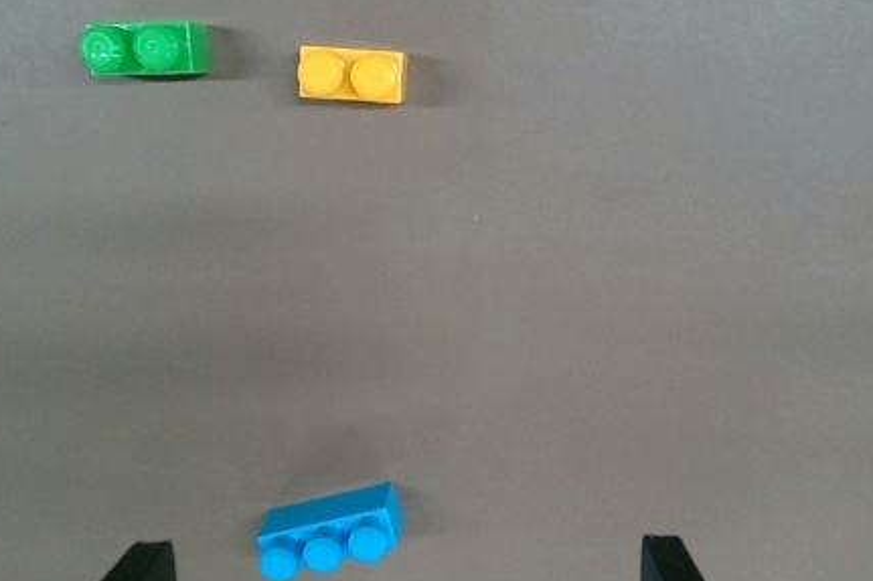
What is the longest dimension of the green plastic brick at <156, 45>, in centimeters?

7.3 centimeters

